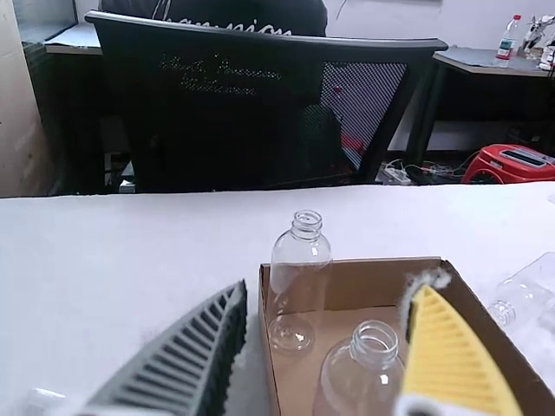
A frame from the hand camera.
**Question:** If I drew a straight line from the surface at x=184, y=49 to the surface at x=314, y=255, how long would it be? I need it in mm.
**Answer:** 402

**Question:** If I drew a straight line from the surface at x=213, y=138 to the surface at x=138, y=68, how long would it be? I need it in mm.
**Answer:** 150

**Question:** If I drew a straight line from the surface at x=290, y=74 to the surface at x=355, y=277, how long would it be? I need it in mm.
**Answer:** 352

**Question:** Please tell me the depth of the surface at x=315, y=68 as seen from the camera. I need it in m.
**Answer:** 0.591

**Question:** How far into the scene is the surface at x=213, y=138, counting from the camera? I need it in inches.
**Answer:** 25.3

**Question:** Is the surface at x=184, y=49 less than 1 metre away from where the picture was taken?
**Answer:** yes

